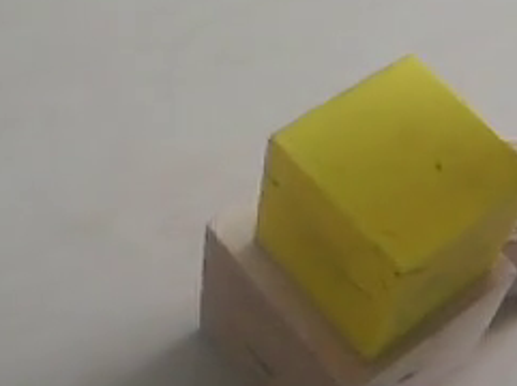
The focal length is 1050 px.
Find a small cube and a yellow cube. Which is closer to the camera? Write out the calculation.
Small cube: pixel (294, 361), depth ≈ 36.3 cm
Yellow cube: pixel (395, 198), depth ≈ 30.9 cm
Comparison: 30.9 < 36.3
Closer: yellow cube
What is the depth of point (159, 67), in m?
0.501
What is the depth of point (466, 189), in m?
0.315
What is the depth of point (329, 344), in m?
0.346
